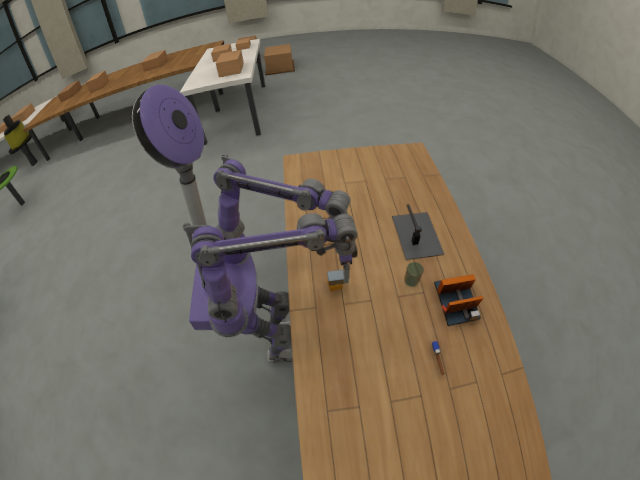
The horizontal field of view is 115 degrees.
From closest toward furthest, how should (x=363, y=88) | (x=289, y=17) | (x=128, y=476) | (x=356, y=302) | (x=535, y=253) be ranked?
(x=356, y=302) < (x=128, y=476) < (x=535, y=253) < (x=363, y=88) < (x=289, y=17)

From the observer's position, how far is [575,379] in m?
1.62

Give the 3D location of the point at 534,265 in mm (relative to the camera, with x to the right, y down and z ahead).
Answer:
(1796, 213, 2242)

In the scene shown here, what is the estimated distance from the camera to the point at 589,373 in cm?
161.4

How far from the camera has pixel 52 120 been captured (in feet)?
17.57

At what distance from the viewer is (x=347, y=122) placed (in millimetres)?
3640

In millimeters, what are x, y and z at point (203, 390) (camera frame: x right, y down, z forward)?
(-770, 994, 1846)

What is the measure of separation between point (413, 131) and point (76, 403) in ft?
14.04

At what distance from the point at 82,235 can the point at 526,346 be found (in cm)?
426.6

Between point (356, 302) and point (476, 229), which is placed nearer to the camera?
point (356, 302)

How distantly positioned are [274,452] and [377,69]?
527.4 cm

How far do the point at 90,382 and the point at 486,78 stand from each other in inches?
262.14

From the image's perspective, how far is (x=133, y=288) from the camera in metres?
2.37

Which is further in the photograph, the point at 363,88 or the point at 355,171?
the point at 363,88

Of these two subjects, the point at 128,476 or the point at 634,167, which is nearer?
the point at 128,476

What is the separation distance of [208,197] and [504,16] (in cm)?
865.4

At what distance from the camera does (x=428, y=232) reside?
5.055ft

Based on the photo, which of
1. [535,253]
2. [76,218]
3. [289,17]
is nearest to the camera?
[535,253]

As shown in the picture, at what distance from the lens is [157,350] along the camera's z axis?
2027 millimetres

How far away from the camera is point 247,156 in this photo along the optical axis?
3345mm

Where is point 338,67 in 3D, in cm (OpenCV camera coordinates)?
(31.1, -289.8, 480.7)

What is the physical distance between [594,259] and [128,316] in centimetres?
414.7

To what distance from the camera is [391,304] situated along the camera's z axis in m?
1.32
